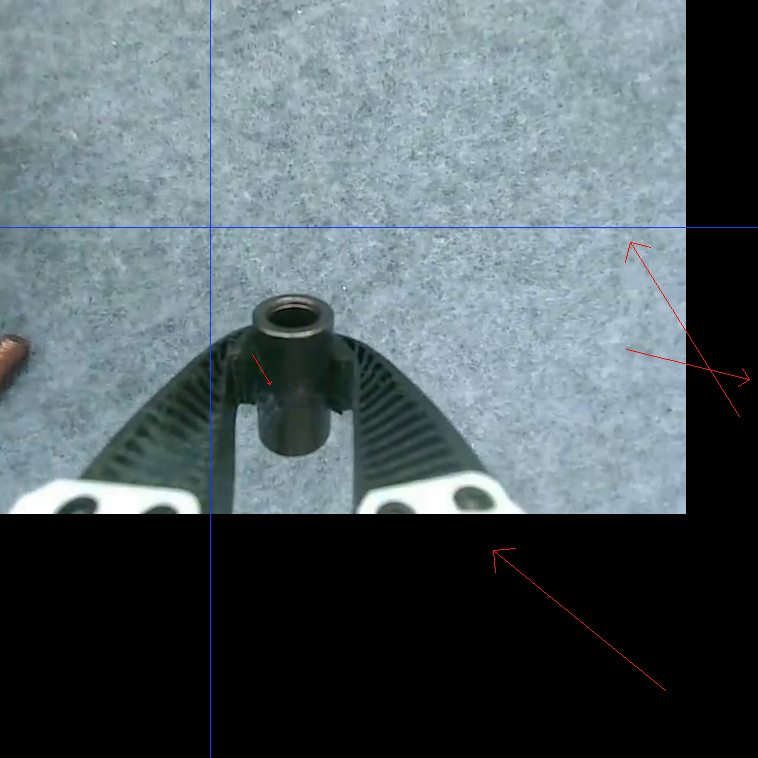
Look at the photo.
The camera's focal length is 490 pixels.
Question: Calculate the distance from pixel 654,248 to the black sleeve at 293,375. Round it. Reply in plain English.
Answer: Roughly 13 centimetres in a straight line.

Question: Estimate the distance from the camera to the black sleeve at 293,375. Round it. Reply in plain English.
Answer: The camera is 11 centimetres from the black sleeve at 293,375.

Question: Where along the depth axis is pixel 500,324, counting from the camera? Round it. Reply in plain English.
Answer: It's roughly 16 centimetres from the lens.

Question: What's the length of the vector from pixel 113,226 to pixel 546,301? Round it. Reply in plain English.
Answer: The distance is about 14 centimetres.

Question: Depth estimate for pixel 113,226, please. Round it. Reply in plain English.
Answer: The camera is 16 centimetres from pixel 113,226.

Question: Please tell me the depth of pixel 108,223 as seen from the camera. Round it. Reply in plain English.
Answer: Approximately 16 centimetres.

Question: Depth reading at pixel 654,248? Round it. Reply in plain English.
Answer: 16 centimetres or so.

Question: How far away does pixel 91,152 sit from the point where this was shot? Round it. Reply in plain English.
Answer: 16 centimetres, roughly.

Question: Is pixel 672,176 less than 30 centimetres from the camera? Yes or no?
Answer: yes

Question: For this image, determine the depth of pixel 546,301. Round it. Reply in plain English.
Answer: 16 centimetres from the camera.

